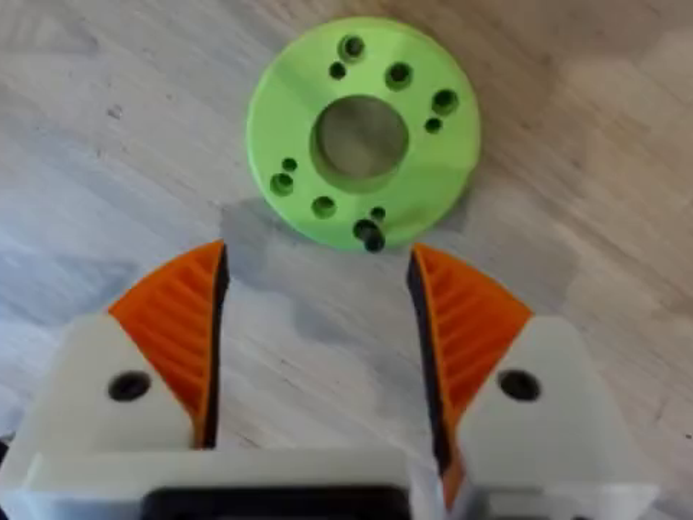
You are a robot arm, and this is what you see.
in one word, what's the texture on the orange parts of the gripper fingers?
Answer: ribbed
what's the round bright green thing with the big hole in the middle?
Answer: it's a ring-shaped part with several smaller holes in its face.
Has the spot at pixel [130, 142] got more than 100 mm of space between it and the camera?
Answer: yep
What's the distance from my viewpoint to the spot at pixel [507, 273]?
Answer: Maybe 241 mm.
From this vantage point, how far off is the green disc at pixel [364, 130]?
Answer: Roughly 217 mm from the viewpoint.
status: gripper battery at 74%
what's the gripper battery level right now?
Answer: it's at 74%
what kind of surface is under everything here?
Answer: it's a pale, wood-look surface with grey and brownish streaks.
